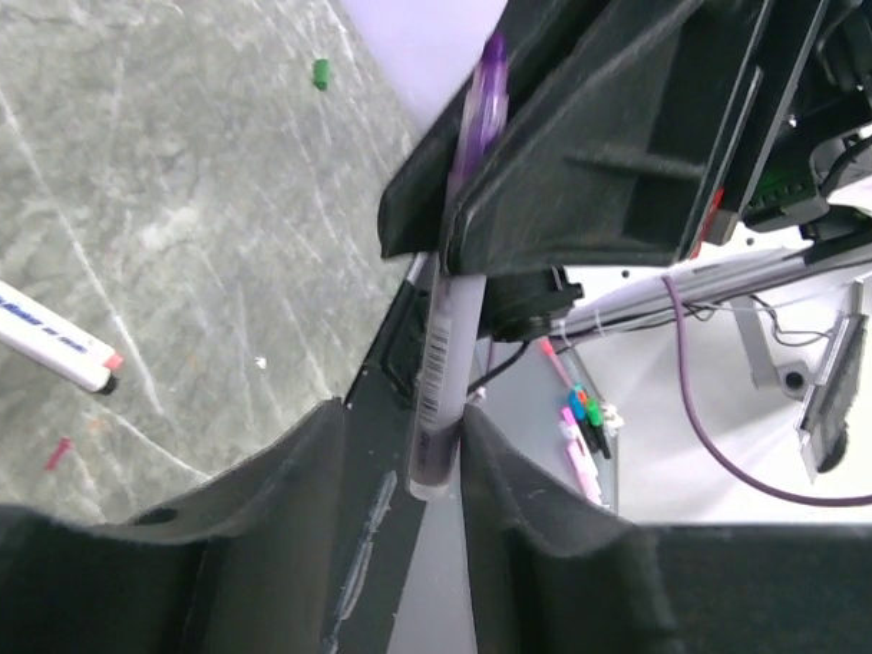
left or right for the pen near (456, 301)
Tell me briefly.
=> The lateral correction needed for the pen near (456, 301) is to the right.
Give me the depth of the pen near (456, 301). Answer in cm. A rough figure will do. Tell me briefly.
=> In this image, the depth of the pen near (456, 301) is roughly 11 centimetres.
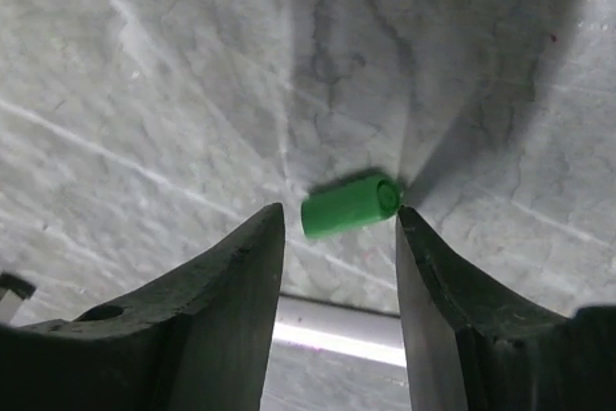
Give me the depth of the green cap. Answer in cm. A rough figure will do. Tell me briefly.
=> In this image, the depth of the green cap is roughly 14 centimetres.
